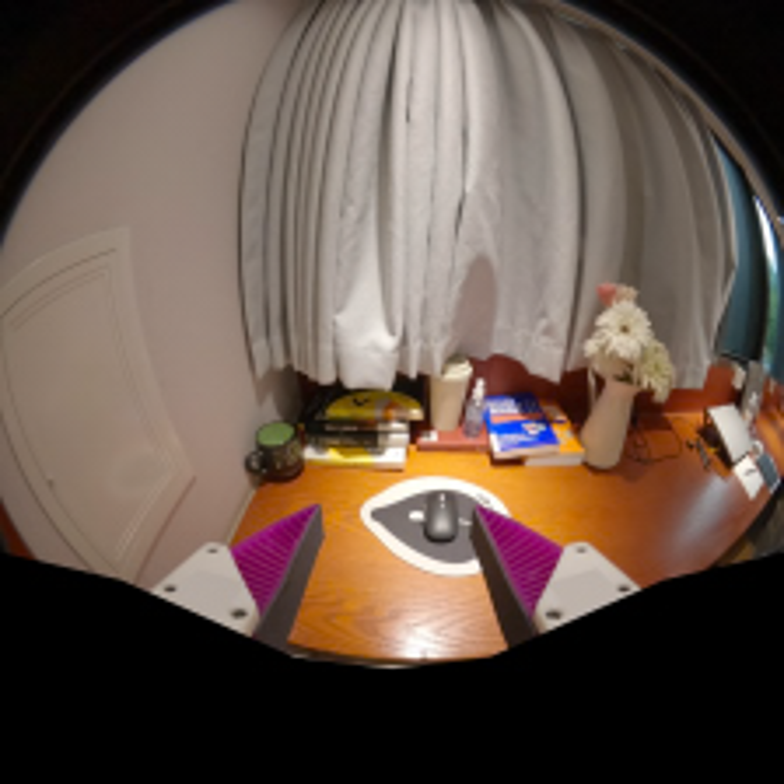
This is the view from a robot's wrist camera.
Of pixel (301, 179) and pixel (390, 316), pixel (301, 179) is higher.
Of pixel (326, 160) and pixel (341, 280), pixel (326, 160) is higher.
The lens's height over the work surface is 452 mm.
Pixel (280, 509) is 0 mm above the work surface.
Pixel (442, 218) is 471 mm above the work surface.
